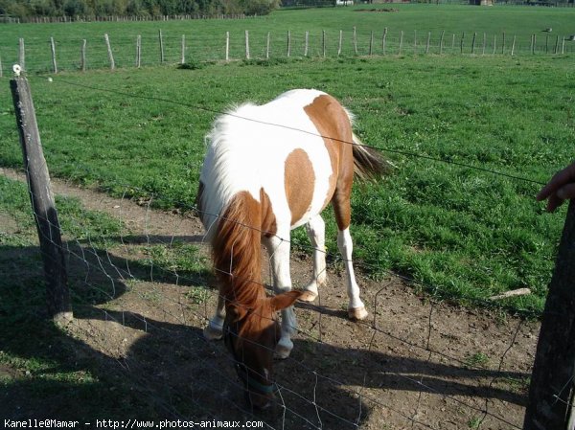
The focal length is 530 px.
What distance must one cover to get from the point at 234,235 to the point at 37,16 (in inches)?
2753

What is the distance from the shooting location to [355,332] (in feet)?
13.9

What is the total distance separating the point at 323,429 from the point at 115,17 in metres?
69.7

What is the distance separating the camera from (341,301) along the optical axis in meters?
4.71

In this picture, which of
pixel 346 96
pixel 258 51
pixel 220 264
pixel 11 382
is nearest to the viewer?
pixel 220 264

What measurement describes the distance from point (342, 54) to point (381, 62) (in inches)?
252

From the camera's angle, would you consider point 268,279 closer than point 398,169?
Yes

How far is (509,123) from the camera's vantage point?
33.1 ft

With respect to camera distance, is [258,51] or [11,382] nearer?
[11,382]

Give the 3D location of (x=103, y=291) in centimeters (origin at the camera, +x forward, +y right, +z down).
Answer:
(474, -165, 69)

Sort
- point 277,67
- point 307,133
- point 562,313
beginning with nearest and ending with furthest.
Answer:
1. point 562,313
2. point 307,133
3. point 277,67

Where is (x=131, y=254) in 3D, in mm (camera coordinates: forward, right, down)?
(5566, -1649, 416)

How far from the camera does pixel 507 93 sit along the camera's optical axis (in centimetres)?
1337

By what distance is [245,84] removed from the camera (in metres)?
15.7

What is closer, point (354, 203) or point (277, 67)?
point (354, 203)

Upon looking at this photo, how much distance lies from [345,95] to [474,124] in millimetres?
4613

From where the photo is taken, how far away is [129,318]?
434cm

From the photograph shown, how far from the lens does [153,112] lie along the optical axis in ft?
38.3

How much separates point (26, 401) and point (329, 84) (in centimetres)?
1380

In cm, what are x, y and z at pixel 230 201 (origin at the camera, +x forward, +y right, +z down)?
(307, -33, -8)

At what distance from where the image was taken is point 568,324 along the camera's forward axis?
5.68 ft

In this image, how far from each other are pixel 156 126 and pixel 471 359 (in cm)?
829

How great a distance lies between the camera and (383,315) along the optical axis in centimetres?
444
